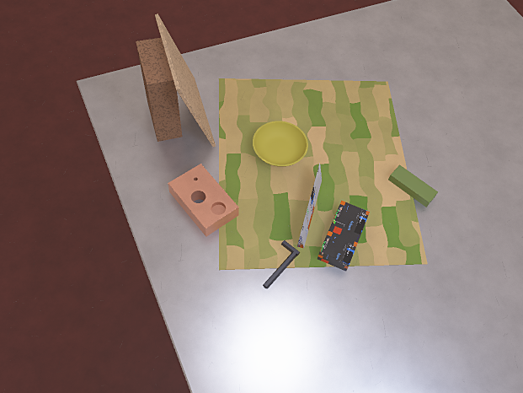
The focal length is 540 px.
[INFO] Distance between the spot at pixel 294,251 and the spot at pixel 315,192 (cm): 11
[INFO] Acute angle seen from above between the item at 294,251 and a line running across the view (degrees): 50
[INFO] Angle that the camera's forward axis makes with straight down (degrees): 31
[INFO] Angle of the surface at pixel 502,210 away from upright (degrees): 90
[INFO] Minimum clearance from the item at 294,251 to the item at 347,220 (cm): 3
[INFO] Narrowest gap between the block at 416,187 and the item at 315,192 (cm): 12
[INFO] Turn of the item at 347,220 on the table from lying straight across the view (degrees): 66
